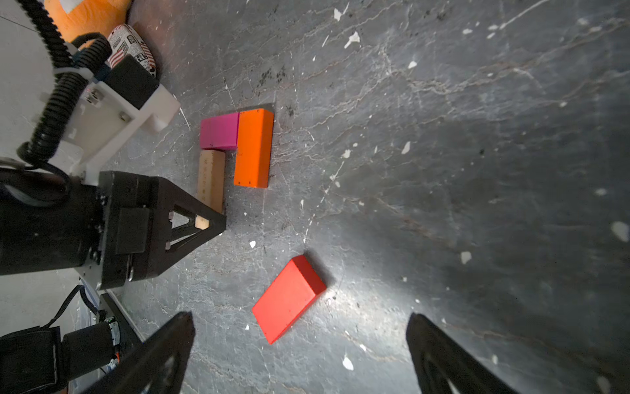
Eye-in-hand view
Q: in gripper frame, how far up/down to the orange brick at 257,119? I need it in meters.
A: up 0.060
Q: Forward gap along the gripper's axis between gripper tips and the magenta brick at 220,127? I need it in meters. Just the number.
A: 0.151
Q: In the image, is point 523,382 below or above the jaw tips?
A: Below
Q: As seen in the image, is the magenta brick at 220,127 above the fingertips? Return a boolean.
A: True
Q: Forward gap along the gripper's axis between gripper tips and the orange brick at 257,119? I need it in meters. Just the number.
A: 0.125
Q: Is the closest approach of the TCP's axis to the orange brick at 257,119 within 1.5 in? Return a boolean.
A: False
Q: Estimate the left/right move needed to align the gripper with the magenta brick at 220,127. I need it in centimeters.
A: left 8.1
